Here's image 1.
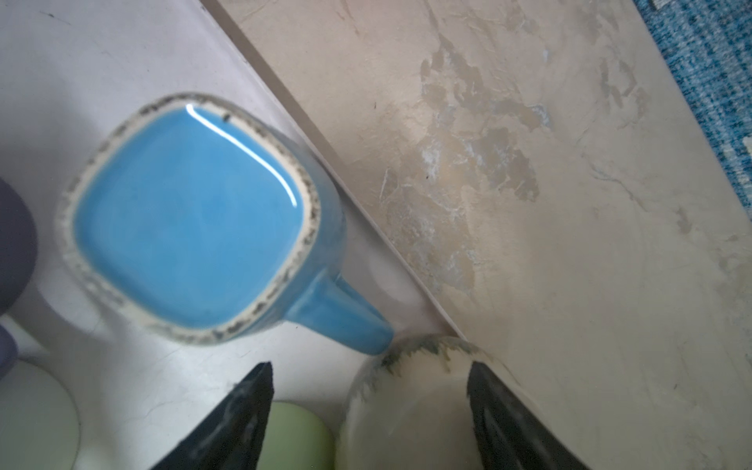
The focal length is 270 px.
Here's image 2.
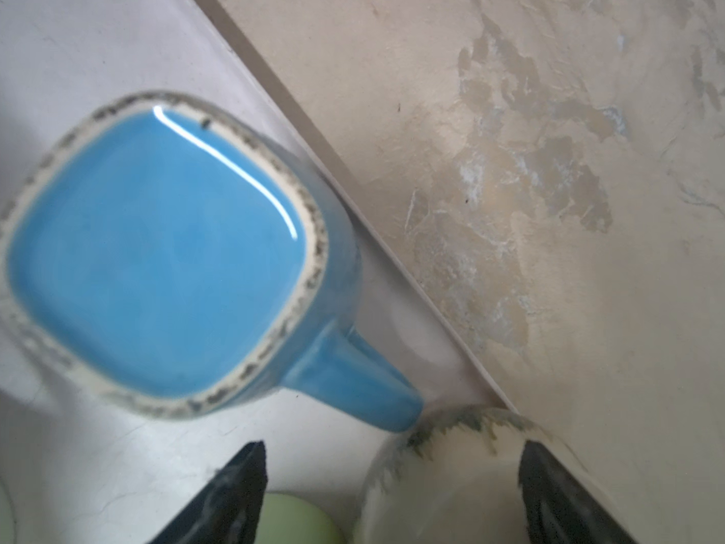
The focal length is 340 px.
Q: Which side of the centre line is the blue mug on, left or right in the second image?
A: Left
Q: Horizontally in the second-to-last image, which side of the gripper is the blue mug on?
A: Left
